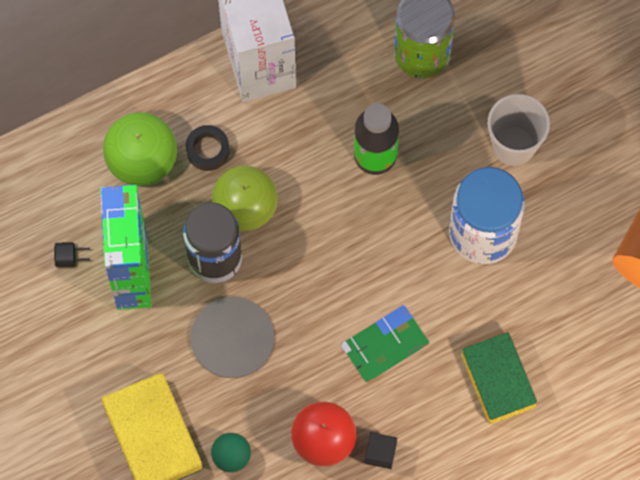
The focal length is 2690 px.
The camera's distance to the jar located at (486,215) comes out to 293 cm.
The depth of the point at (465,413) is 300 cm.
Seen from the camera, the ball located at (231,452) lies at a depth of 294 cm.
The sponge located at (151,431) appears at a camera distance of 296 cm.
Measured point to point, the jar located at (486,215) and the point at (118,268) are 40 cm apart.
